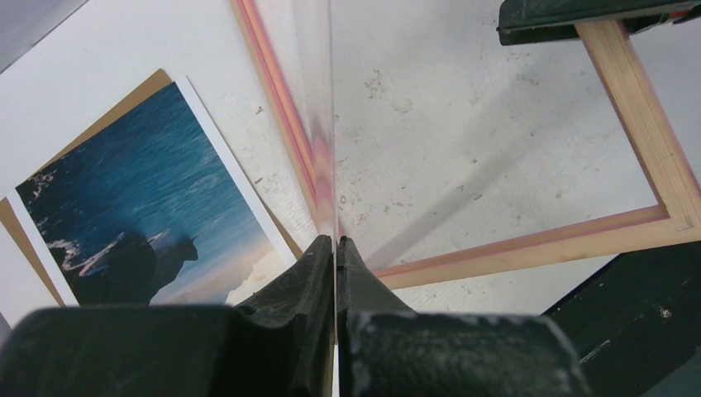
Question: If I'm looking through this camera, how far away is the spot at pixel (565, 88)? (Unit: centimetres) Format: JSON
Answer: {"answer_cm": 43.5}

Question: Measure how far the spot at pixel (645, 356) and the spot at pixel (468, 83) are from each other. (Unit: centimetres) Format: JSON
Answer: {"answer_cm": 38.3}

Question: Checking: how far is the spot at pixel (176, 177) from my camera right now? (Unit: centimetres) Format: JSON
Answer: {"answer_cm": 46.9}

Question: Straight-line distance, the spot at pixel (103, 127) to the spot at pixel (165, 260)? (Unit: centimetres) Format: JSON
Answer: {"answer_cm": 20.1}

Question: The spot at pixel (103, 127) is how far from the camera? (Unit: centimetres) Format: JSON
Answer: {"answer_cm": 48.1}

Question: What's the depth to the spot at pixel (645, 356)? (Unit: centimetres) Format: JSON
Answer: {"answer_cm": 41.1}

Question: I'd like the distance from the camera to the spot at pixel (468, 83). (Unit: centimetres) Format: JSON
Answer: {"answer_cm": 44.6}

